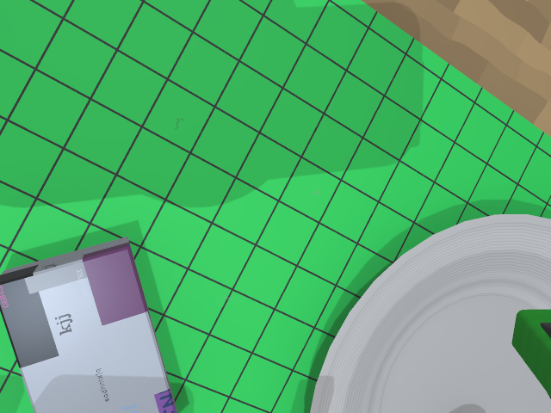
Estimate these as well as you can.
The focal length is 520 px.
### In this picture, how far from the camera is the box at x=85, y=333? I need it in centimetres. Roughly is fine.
17

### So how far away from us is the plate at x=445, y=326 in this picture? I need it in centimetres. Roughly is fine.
24

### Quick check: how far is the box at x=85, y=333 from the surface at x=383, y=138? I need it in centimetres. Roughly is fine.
14

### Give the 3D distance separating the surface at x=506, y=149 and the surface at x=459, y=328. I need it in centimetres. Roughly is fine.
8

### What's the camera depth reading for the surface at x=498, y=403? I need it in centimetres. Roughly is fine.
25

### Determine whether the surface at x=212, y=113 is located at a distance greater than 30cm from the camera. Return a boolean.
false

